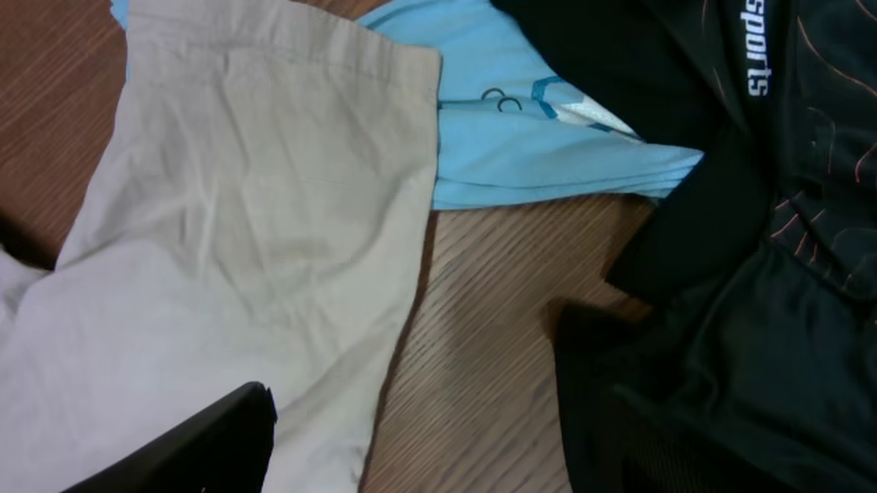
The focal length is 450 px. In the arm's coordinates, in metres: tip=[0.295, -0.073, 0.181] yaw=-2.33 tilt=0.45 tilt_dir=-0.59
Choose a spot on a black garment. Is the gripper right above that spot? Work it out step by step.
Black garment: pixel (747, 370)
Spot straight below the gripper: (458, 303)
Gap right in the picture ≈ 0.163 m
Gap up in the picture ≈ -0.033 m
Picture right, in the arm's axes = (cos(yaw), sin(yaw)) = (cos(-2.33), sin(-2.33)) = (-0.688, -0.725)
Picture up, in the arm's axes = (-sin(yaw), cos(yaw)) = (0.725, -0.688)
Move = gap right × picture right + gap up × picture up = 0.163 × (-0.688, -0.725) + (-0.033) × (0.725, -0.688) = (-0.136, -0.095) m
New position = tip + move = (0.295, -0.073) + (-0.136, -0.095) = (0.159, -0.168) m
Distance to move = √((-0.136)² + (-0.095)²) = 0.166 m
Lined up (within 0.02 m)? 0.166 ≥ 0.02, so no
